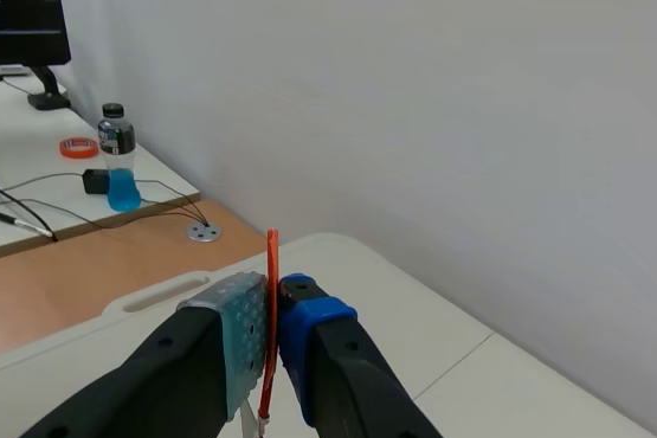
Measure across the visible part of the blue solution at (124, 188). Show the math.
Actual span ≈ 8.9 cm
Endpoints: (124, 169), (124, 211)
Span in the image = 211 - 169 = 42 px
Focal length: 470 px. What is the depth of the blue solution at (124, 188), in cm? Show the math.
Distance from the camera = focal length × actual span / span in the image = 470 × 8.9 / 42 = 99.6 cm
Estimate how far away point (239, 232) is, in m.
1.025
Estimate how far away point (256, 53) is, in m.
0.833
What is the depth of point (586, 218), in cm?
54.3
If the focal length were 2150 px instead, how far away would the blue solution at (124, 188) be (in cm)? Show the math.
Distance from the camera = focal length × actual span / span in the image = 2150 × 8.9 / 42 = 455.6 cm
